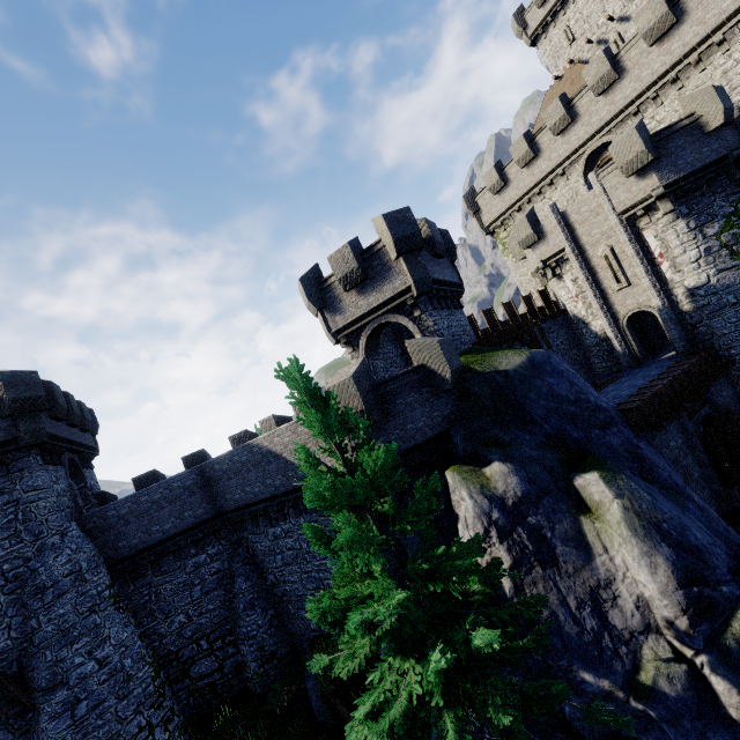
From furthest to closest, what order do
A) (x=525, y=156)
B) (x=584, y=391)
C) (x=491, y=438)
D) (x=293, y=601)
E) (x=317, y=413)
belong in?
(x=525, y=156) > (x=293, y=601) > (x=584, y=391) > (x=491, y=438) > (x=317, y=413)

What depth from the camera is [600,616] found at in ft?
31.6

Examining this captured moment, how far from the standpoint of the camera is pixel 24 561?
1452 cm

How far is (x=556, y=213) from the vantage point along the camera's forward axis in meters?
23.0

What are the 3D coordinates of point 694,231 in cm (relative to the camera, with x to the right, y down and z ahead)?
(1626, -693, 1855)

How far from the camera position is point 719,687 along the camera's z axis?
852 cm

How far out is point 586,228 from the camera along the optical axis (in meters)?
22.2

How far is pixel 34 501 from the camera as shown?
15.1 meters

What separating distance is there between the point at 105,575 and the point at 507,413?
17846 millimetres

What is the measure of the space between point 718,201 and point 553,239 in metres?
7.70

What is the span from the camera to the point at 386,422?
42.9 feet

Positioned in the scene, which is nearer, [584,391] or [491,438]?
[491,438]

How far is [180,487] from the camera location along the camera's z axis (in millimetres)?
18094

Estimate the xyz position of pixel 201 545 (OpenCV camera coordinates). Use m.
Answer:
(-8.30, 8.64, 18.25)

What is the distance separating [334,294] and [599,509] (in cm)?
1348

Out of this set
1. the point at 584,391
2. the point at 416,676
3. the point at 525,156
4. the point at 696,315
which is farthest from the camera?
the point at 525,156

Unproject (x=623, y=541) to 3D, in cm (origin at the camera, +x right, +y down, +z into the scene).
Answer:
(689, 466, 1004)

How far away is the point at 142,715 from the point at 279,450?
11.2 meters

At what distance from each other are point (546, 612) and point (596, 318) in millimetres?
19372

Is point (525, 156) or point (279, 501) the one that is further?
point (525, 156)

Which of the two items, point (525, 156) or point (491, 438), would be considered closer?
point (491, 438)

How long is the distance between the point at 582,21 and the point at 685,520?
4211 centimetres

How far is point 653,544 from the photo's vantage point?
9.83 meters
